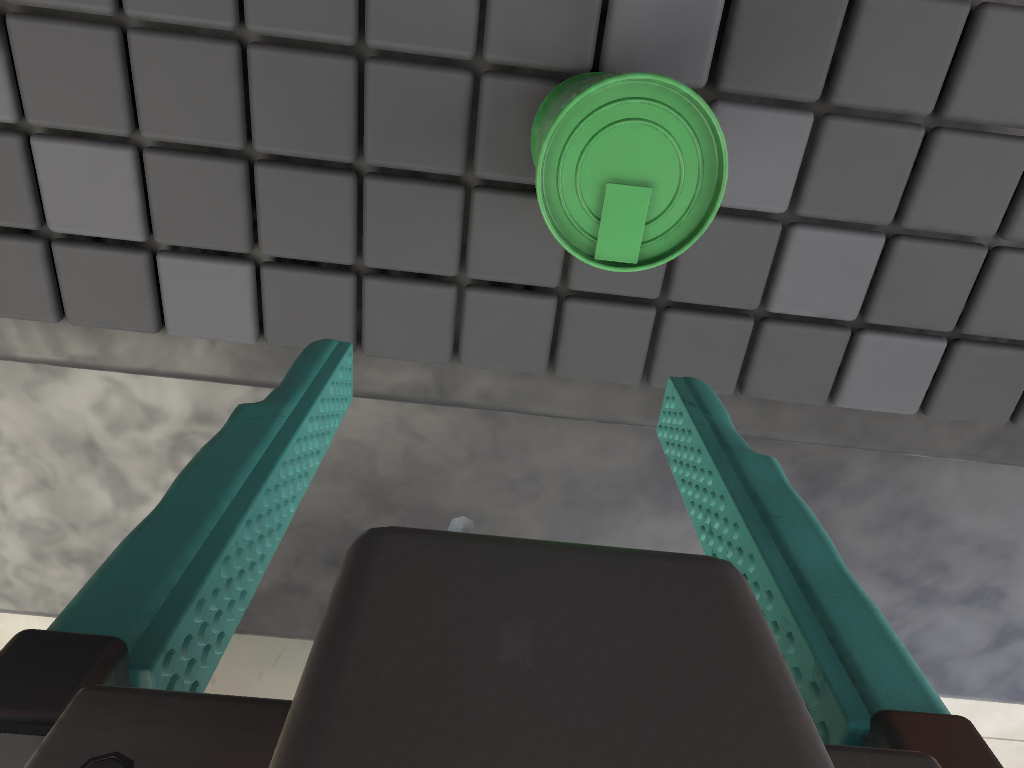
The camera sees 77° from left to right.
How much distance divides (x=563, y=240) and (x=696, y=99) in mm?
54

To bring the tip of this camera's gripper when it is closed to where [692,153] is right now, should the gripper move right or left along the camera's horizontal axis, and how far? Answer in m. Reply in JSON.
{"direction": "right", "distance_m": 0.055}

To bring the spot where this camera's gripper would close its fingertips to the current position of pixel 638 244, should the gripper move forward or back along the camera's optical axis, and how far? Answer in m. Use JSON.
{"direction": "forward", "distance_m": 0.035}

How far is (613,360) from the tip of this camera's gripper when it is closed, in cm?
19.6

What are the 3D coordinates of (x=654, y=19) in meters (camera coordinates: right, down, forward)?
(0.063, -0.160, 0.284)

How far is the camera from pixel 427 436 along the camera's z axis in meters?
0.413

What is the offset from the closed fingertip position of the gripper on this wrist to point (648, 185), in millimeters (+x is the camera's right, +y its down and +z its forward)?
(43, -62, 29)

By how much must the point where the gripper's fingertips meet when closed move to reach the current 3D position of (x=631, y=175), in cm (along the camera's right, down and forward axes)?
(3.7, -6.5, 2.8)

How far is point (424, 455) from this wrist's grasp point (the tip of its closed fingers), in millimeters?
261

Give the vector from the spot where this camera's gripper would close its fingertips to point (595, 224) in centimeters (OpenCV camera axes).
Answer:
(2.7, -5.1, 3.5)

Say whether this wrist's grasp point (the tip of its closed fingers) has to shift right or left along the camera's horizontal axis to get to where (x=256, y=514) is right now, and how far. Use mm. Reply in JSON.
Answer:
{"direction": "left", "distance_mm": 40}

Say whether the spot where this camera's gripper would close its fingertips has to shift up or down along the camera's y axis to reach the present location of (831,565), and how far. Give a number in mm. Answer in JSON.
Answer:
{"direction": "down", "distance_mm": 28}

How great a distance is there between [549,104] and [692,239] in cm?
9.5

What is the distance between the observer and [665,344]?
35.1cm

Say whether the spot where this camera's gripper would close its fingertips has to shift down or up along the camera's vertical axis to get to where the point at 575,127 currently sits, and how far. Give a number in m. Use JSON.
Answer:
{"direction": "up", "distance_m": 0.077}

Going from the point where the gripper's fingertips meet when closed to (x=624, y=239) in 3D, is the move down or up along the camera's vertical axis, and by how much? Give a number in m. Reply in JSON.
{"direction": "up", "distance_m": 0.047}

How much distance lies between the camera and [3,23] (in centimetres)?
29.3

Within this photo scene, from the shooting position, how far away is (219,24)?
0.287 meters

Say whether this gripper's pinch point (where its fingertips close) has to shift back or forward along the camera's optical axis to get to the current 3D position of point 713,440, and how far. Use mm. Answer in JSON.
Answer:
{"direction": "back", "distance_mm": 32}

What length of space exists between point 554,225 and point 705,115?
0.176 ft
